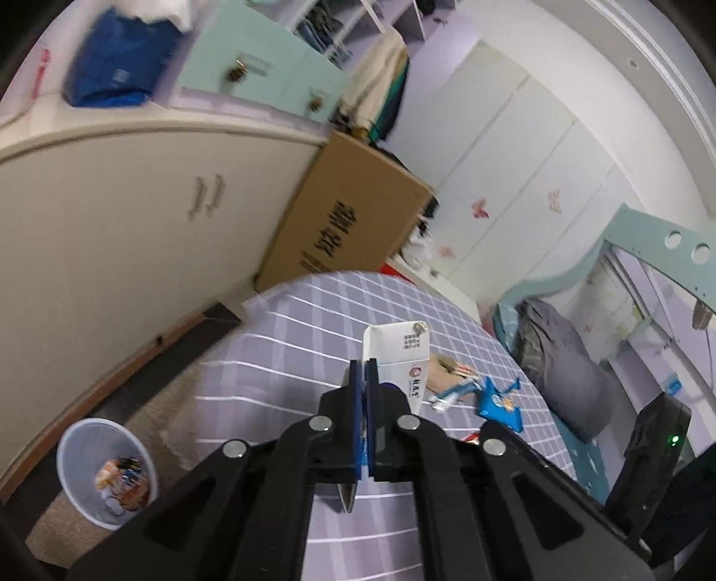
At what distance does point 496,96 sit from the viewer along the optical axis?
116.7cm

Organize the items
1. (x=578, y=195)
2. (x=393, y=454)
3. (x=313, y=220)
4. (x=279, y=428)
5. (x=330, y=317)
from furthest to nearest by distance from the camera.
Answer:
(x=578, y=195), (x=313, y=220), (x=330, y=317), (x=279, y=428), (x=393, y=454)

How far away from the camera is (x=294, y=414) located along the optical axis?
0.638 ft

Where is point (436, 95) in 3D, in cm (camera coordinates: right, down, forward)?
(45.7, -120.8, 126.8)

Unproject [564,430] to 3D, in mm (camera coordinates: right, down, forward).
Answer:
(1118, 724, 1067)

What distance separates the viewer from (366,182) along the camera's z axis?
0.960 m

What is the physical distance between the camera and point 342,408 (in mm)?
90

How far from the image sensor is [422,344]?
15.5 cm

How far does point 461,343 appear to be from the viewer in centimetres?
43.9

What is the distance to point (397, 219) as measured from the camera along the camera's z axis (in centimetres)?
99.5

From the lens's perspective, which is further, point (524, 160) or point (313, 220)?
point (524, 160)

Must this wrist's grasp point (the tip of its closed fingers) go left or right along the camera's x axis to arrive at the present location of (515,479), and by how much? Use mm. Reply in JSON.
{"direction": "right", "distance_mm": 41}

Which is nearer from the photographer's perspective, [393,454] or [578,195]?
[393,454]

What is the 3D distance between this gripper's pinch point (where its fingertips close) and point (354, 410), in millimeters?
42

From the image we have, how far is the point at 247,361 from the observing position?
20.7 cm

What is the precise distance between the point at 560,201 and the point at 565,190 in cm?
9.2

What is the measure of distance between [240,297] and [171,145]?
900 millimetres

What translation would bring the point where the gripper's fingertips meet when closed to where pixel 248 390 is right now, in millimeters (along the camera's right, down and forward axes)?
(-84, 35, 58)

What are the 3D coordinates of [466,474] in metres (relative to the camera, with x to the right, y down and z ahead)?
(0.030, 0.050, 0.062)

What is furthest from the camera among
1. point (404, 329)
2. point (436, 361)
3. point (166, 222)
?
point (166, 222)

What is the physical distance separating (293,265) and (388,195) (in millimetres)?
513

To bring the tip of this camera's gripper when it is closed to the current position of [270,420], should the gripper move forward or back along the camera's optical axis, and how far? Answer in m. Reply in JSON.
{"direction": "forward", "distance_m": 0.049}

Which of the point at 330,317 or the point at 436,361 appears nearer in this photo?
the point at 330,317

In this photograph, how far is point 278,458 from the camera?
61 mm

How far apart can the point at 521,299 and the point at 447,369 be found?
158.6 centimetres

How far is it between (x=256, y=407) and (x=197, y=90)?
68.6 cm

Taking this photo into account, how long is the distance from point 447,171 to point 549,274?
95.1 centimetres
